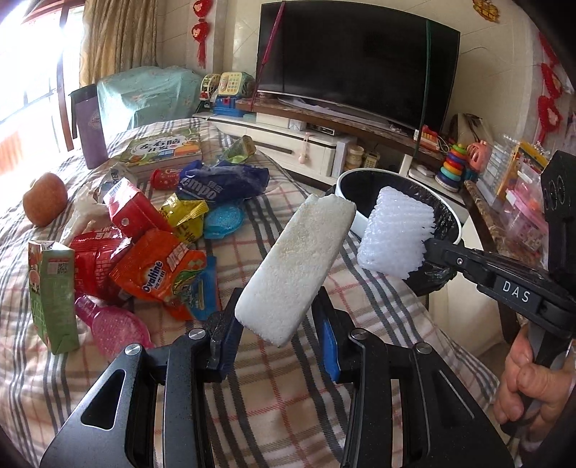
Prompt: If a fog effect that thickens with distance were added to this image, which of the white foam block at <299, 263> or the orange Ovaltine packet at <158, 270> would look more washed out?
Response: the orange Ovaltine packet

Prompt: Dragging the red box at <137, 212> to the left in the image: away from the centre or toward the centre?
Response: away from the centre

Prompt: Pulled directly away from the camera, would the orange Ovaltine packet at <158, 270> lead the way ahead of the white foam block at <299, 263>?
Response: yes

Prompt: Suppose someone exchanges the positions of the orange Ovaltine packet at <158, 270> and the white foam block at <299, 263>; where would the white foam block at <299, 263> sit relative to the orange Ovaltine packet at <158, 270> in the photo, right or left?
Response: left

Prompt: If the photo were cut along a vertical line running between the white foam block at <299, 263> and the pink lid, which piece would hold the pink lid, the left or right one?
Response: left

